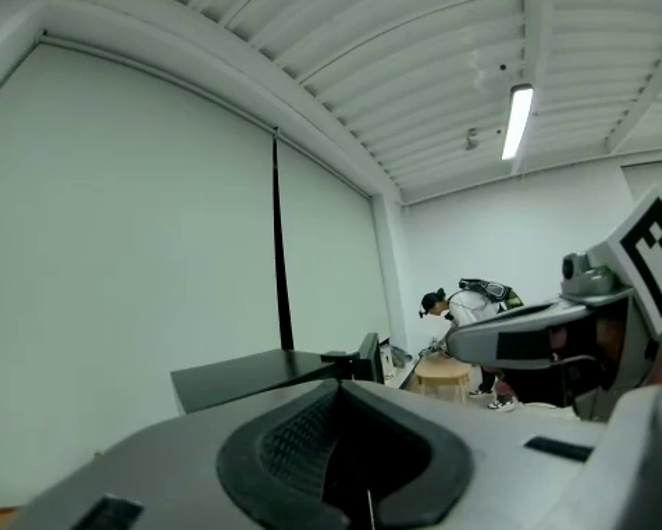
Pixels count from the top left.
Find the depth of the spot at pixel (178, 166). Measure in metres.
Answer:
roughly 0.92m
From where this photo was taken, how far away is the spot at pixel (424, 270)? Measure in metres.
Answer:
roughly 3.42m
Camera-to-spot at pixel (449, 146) range? Measure in metres.
Answer:
roughly 2.39m
How much deeper does the spot at pixel (422, 148) sit in the image than the spot at pixel (444, 374)? Measure in metres.
Answer:
roughly 0.91m
Q: distance between the spot at pixel (288, 127) and the spot at pixel (449, 146)? Measure in metres.
Answer:
roughly 2.14m
